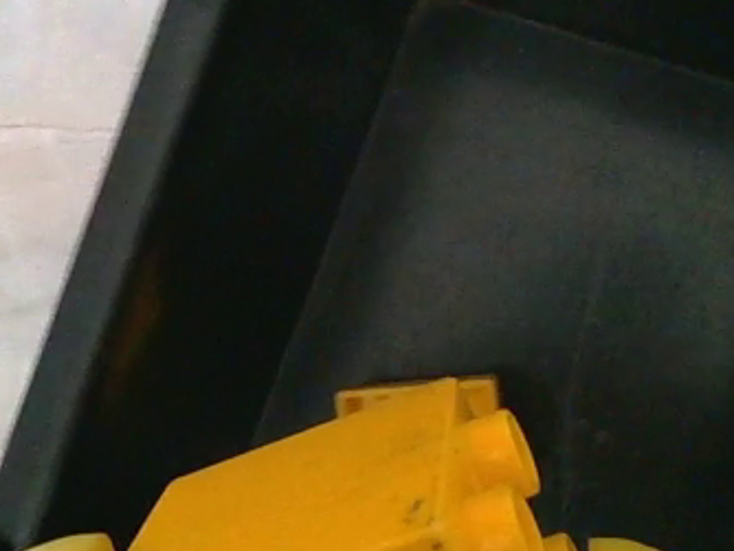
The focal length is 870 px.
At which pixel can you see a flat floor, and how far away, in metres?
(627, 288), 0.174 metres

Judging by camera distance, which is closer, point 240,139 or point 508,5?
point 240,139

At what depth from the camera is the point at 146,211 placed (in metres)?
0.118

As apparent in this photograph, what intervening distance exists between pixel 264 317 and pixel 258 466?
83mm

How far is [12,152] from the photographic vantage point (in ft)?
0.703

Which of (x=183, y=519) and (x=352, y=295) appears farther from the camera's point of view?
(x=352, y=295)

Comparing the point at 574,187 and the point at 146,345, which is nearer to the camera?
the point at 146,345

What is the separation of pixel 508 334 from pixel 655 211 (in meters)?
0.038

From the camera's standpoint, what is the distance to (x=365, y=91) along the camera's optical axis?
176 mm

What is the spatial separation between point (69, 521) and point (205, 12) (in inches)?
3.06

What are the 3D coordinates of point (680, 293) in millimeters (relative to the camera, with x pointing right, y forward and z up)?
(61, 172, -3)

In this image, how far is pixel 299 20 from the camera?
5.39 inches

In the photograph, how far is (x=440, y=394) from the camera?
0.091 metres

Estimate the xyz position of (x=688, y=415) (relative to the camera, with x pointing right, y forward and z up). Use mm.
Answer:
(63, 171, -27)

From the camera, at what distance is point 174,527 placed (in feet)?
0.273

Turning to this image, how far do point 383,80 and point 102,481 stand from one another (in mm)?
100

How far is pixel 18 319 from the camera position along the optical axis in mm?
213

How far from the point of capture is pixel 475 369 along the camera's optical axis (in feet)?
0.595
